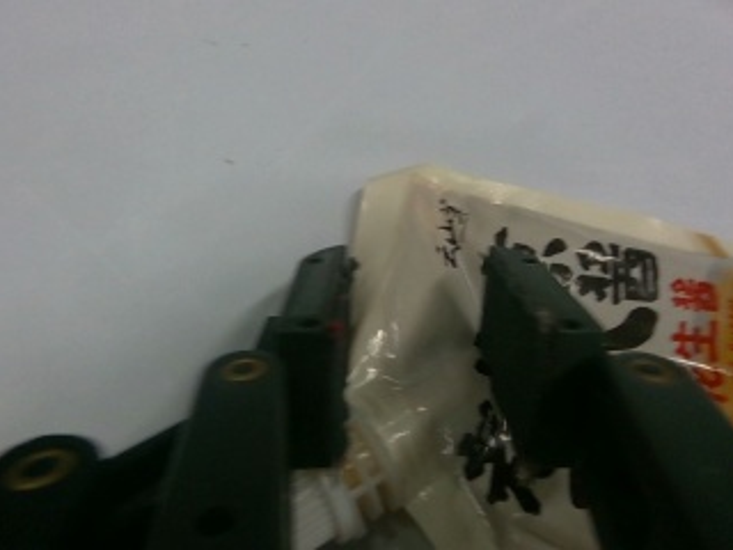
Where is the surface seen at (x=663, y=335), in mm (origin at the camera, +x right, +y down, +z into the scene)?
(54, 11, 90)

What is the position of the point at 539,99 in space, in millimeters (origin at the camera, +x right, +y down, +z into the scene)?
(53, -54, 151)

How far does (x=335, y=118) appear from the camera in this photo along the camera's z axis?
0.142 m

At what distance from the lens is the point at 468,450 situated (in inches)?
3.31

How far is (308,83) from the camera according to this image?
0.149 m

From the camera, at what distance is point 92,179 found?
127 millimetres

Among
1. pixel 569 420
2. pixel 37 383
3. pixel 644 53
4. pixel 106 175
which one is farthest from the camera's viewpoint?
pixel 644 53

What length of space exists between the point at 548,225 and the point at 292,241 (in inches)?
2.32

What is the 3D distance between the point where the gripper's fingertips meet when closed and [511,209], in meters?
0.031

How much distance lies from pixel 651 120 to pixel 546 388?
0.380 feet

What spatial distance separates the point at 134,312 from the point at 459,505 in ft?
0.256

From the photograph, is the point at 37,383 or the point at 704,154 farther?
the point at 704,154

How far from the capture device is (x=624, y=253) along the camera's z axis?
0.097 m

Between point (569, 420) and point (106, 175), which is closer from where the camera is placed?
point (569, 420)

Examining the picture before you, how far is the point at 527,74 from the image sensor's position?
6.15 inches

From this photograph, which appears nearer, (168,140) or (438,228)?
(438,228)

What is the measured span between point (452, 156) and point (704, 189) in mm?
71

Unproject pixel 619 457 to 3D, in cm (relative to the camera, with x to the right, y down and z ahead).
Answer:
(3.2, 2.3, 6.2)

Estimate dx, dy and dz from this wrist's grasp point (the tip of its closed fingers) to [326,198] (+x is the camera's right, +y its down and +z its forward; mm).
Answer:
(-21, -27, 15)

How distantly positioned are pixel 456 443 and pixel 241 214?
2.96 inches

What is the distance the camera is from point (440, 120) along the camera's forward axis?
144 millimetres

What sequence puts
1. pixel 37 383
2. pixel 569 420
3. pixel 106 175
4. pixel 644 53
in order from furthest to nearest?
pixel 644 53 → pixel 106 175 → pixel 37 383 → pixel 569 420

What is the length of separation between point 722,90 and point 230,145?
0.156m

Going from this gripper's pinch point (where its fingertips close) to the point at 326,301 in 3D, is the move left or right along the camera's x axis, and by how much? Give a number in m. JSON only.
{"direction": "left", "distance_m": 0.017}

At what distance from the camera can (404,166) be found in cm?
13.5

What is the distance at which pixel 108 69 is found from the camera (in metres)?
0.147

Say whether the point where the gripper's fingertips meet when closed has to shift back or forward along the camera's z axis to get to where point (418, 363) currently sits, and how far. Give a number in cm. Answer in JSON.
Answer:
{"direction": "back", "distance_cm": 2.1}
